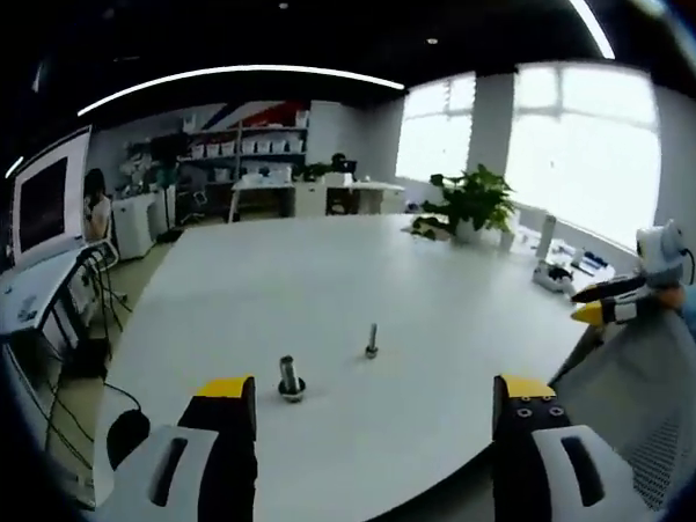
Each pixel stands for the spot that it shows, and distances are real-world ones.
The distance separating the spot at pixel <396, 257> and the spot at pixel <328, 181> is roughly 2.708 metres.
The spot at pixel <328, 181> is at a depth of 3.229 metres.
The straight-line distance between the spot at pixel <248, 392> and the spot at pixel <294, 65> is 4.627 metres.
